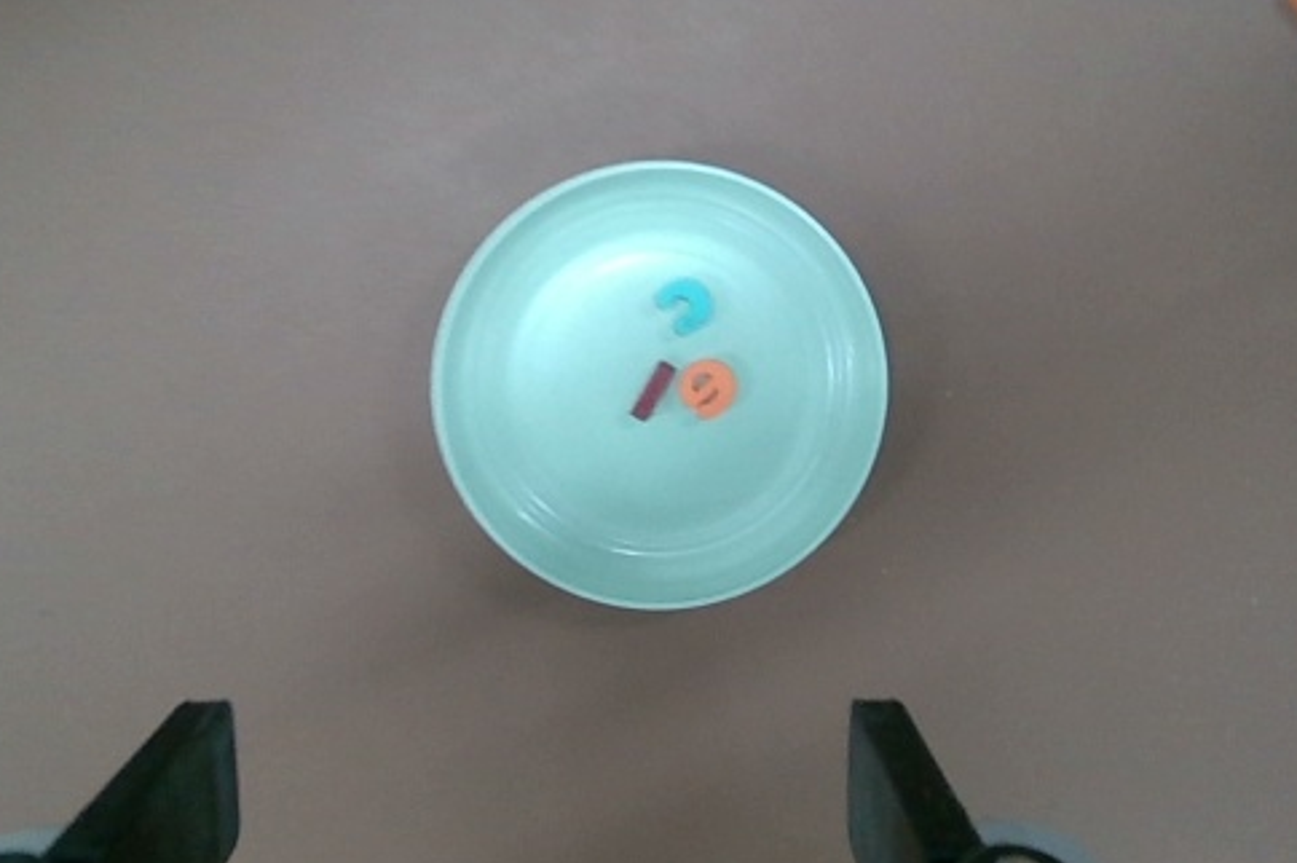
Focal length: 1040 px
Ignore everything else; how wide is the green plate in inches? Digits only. 7.8
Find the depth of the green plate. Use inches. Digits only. 18.6
